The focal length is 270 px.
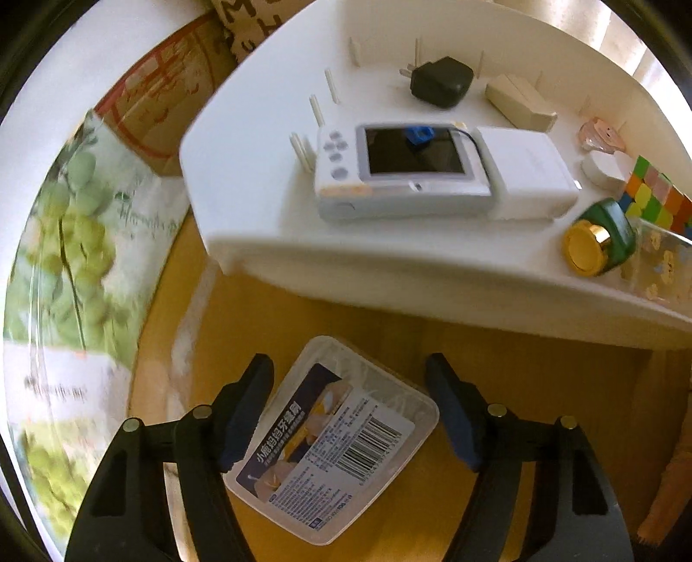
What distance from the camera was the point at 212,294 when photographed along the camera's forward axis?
0.144m

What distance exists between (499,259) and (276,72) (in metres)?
0.144

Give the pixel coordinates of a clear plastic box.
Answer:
(333, 437)

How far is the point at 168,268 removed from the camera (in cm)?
15.4

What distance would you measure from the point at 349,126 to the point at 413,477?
0.190 m

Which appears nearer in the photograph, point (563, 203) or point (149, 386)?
point (563, 203)

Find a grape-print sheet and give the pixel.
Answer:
[74, 208]

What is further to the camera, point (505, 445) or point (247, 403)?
point (247, 403)

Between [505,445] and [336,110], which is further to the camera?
[336,110]

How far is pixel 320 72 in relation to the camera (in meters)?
0.128

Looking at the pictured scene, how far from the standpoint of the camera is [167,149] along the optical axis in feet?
0.551

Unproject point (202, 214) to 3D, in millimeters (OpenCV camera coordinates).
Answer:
(-47, -24, 75)

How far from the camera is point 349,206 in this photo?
4.92 inches

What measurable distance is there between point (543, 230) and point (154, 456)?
0.696 feet

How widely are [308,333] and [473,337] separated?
8.3cm

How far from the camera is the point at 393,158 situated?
120 mm

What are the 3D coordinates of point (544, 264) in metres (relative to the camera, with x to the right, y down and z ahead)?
(0.111, -0.014, 0.119)

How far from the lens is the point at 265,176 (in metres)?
0.104

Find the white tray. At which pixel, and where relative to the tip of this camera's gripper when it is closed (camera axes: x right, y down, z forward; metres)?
[303,255], offset (-0.008, -0.042, -0.078)

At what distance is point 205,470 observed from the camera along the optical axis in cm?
4.9
